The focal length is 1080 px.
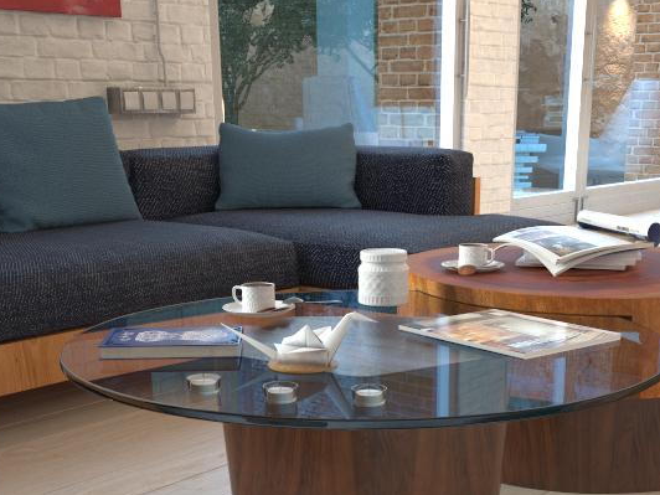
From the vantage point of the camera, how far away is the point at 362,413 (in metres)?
1.47

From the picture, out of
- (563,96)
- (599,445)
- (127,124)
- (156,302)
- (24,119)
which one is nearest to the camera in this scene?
(599,445)

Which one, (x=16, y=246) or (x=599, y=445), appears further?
(x=16, y=246)

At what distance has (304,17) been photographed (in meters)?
5.60

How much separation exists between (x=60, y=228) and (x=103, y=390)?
207 centimetres

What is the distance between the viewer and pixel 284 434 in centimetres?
181

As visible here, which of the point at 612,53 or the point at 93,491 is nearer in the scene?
the point at 93,491

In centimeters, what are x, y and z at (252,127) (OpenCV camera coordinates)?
(-36, -54, 536)

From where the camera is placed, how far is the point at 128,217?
3.86 metres

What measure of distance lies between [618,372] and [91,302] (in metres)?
1.68

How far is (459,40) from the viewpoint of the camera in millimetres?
6518

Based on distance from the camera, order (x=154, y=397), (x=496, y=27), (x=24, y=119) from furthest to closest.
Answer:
(x=496, y=27)
(x=24, y=119)
(x=154, y=397)

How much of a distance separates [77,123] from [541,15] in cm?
429

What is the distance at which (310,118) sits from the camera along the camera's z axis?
5673 millimetres

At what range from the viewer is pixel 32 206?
357cm

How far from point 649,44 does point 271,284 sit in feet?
22.9

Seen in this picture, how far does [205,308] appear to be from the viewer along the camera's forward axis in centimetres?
229

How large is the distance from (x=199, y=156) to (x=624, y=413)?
2.47 m

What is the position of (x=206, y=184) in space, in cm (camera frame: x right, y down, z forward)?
(-47, -23, 436)

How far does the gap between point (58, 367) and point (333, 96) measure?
3.15 metres

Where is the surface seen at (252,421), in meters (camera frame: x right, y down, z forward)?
(-0.11, 0.23, 1.47)

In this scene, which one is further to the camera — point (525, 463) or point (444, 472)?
point (525, 463)

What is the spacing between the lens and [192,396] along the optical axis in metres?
1.58
